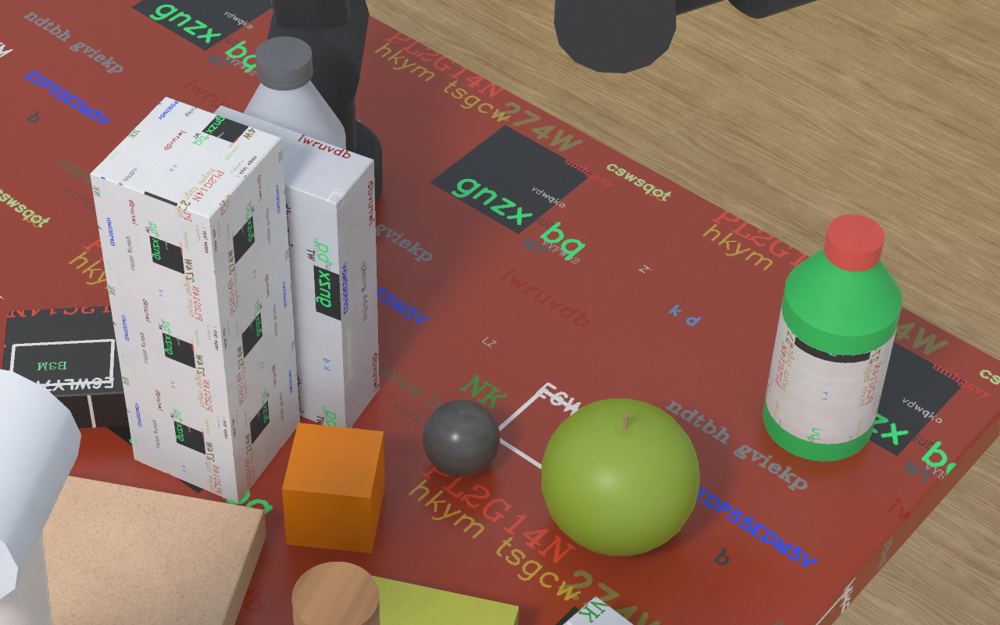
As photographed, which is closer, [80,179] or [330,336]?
[330,336]

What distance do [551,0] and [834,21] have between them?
0.41 meters

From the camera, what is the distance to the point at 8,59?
4.522ft

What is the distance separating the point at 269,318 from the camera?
1066mm

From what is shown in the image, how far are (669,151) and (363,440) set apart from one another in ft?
5.47

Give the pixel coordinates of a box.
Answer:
[201,294]

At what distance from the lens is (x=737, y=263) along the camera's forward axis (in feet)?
4.12

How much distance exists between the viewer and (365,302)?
43.59 inches

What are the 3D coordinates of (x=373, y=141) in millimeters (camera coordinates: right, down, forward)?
(-79, -107, 1275)

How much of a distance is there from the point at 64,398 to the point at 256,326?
143 mm

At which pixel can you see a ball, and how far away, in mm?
(461, 437), 1101 mm

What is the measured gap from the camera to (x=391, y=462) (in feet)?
3.73

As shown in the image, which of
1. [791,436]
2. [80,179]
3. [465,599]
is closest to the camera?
[465,599]

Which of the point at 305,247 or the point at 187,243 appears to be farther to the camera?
the point at 305,247

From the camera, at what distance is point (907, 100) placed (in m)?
2.79

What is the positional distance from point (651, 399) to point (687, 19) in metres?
1.80

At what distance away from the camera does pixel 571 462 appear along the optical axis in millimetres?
1053

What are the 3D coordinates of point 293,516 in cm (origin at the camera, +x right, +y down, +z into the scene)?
(-10.9, 10.8, 107.7)

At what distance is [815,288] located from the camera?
3.531 feet
